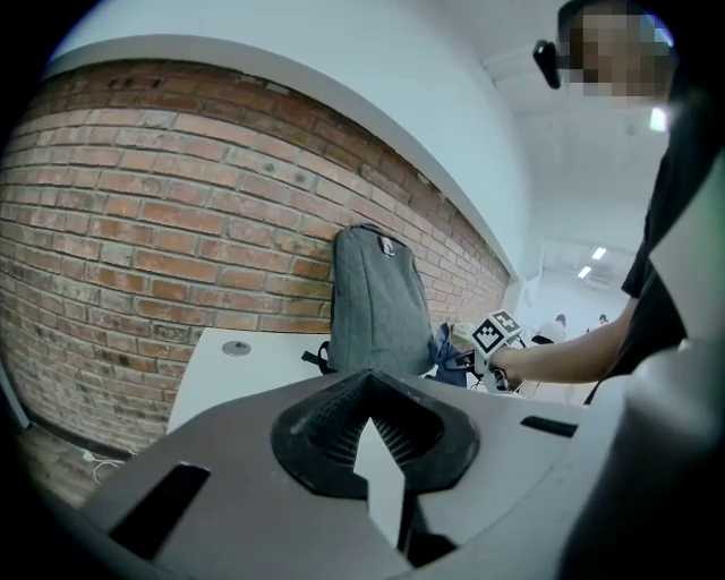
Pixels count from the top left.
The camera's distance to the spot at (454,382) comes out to 363 mm.
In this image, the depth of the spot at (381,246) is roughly 484 mm.
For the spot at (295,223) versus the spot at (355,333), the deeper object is the spot at (295,223).
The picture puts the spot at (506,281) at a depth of 1767 mm.
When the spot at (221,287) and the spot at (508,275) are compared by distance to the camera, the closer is the spot at (221,287).
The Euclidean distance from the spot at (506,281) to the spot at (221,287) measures 2559 mm.
